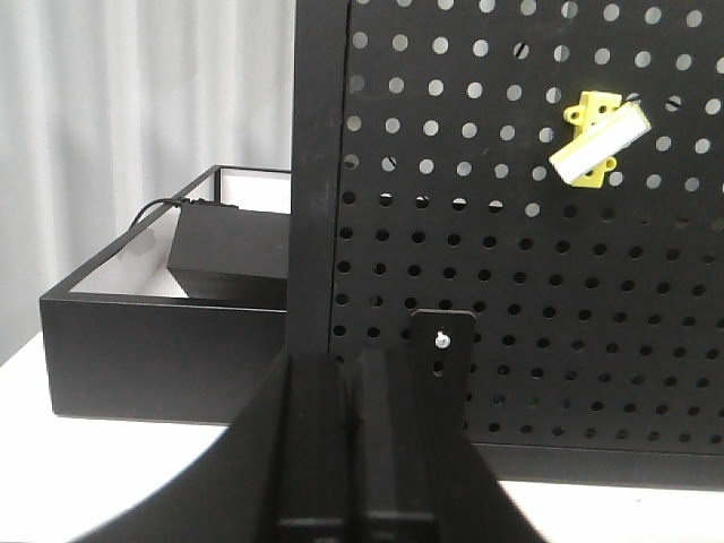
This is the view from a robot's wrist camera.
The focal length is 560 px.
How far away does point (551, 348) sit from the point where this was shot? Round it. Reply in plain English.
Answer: Point (551, 348) sits about 26 cm away.
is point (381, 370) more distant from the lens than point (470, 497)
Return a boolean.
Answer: True
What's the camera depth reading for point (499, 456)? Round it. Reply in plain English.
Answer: I'd estimate 28 cm.
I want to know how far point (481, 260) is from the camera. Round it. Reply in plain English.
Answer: 24 cm.
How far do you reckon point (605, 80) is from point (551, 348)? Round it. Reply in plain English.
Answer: 12 cm or so.
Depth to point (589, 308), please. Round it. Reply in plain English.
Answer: 25 cm from the camera.
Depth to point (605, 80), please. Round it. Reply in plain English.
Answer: Roughly 22 cm from the viewpoint.
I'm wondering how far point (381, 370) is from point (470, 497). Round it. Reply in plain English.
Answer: Looks like 3 cm.
